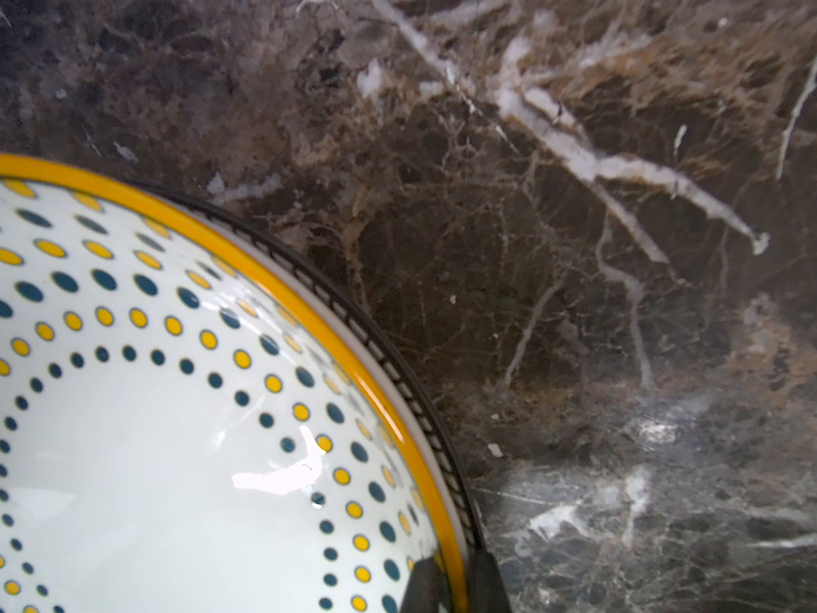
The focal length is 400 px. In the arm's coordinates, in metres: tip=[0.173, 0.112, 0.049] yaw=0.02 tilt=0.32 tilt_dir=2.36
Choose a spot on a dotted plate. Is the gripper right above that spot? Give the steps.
Dotted plate: at (135, 459)
Where the gripper would land: (451, 577)
Offset right in the image: about -0.108 m
Offset up in the image: about 0.009 m
Image right, in the arm's axes = (cos(yaw), sin(yaw)) = (cos(0.02), sin(0.02)) = (1.000, 0.020)
Image up, in the arm's axes = (-sin(yaw), cos(yaw)) = (-0.020, 1.000)
Move = offset right * image right + offset up * image up = -0.108 * (1.000, 0.020) + 0.009 * (-0.020, 1.000) = (-0.108, 0.007) m
Goal = tip + move = (0.173, 0.112) + (-0.108, 0.007) = (0.065, 0.119) m
Distance to move = sqrt((-0.108)^2 + 0.007^2) = 0.108 m
Lined up (within 0.02 m)? 0.108 >= 0.02, so no
